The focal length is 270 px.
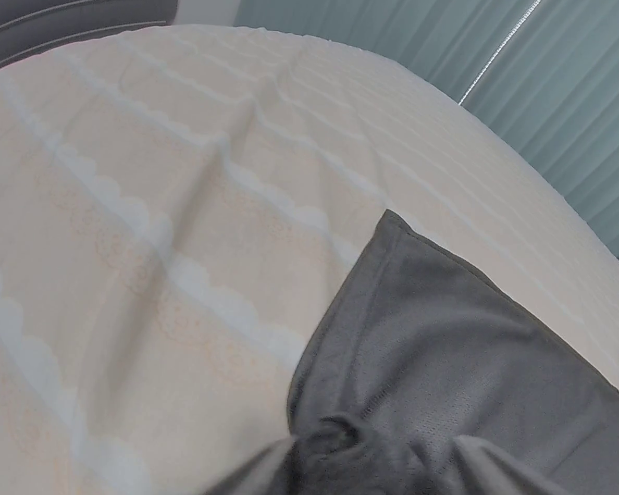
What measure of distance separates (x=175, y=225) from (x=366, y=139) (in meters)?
0.226

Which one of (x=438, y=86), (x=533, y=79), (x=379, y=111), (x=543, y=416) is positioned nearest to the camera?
(x=543, y=416)

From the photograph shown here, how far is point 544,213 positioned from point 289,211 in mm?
575

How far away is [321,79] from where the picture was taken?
15.85 inches

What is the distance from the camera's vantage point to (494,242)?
251 mm

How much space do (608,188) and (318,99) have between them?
1.611m

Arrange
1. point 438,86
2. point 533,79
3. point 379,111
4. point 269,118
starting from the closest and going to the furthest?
point 269,118 → point 379,111 → point 533,79 → point 438,86

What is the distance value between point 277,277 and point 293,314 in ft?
0.070

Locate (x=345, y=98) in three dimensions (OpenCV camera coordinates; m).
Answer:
(0.042, -0.215, 0.373)

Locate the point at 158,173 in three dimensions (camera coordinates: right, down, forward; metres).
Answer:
(-0.092, -0.047, 0.162)

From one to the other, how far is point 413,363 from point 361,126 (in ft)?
0.918

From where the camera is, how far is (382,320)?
0.446ft

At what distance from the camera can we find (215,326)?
11.2 centimetres

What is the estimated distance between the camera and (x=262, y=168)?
0.195m

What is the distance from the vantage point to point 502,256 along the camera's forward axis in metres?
0.240

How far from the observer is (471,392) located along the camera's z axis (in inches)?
4.52

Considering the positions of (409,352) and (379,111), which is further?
(379,111)

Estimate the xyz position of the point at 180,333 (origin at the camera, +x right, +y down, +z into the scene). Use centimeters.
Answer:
(-5.5, 3.3, 10.6)

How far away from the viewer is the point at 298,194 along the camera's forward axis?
0.188m

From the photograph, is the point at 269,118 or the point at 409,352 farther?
the point at 269,118

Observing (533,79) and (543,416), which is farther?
(533,79)

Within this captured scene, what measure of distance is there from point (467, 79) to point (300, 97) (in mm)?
1294

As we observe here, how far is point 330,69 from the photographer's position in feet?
1.566
